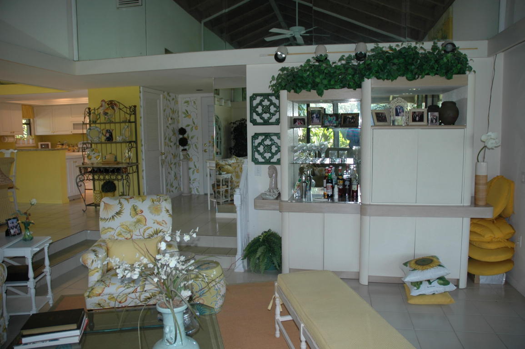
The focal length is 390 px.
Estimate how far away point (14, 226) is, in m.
3.652
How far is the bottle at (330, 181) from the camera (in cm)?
443.7
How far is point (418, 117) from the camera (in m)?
3.938
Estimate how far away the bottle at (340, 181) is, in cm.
438.1
